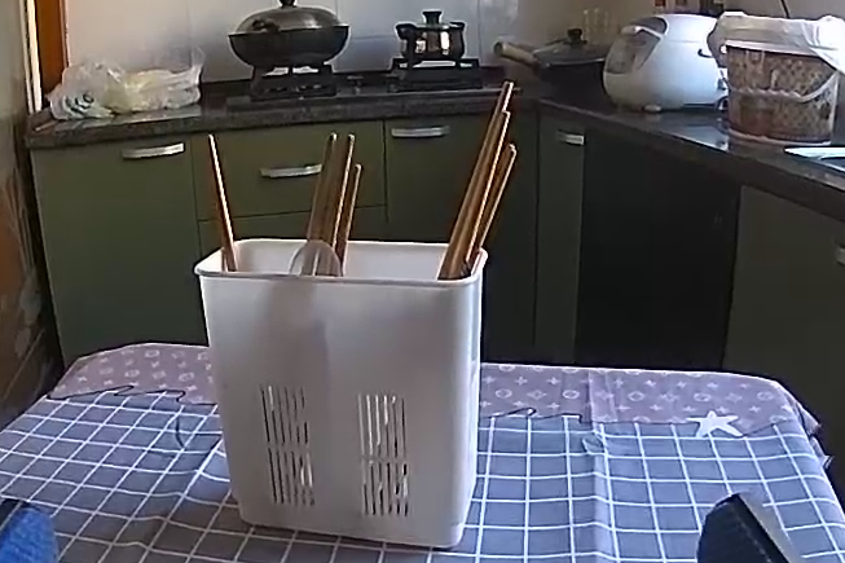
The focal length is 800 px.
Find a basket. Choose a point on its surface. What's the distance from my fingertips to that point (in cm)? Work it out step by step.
Where the fingertips would meet: at (373, 512), depth ≈ 12.9 cm
Basket: at (348, 387), depth ≈ 40.1 cm
Ahead = object depth − fingertip depth = 40.1 − 12.9 = 27.2 cm
Right of the fingertips ≈ -1.0 cm
Down from the fingertips ≈ 1.1 cm
Total distance = √(ahead² + right² + down²) = √(27.2² + (-1.0)² + 1.1²) = 27.2 cm
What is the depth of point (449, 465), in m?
0.40
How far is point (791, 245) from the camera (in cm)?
102.2
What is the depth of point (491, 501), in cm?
46.9
